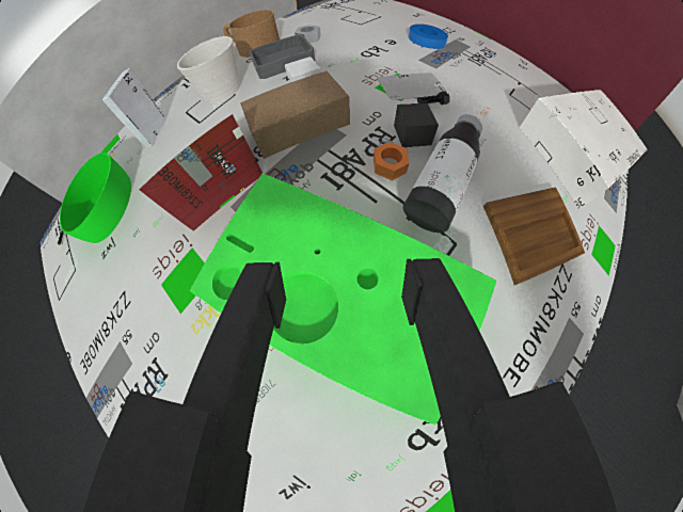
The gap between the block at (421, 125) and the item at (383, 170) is 0.013 meters.
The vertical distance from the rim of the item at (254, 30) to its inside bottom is 0.056 meters.
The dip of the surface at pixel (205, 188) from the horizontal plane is 90°.
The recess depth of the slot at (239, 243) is 0.006 meters.
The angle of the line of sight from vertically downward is 17°.
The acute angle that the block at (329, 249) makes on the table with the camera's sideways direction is 27°.
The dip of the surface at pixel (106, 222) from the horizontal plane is 84°.
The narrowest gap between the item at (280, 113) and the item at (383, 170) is 0.055 meters.
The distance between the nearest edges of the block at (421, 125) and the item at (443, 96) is 0.029 meters.
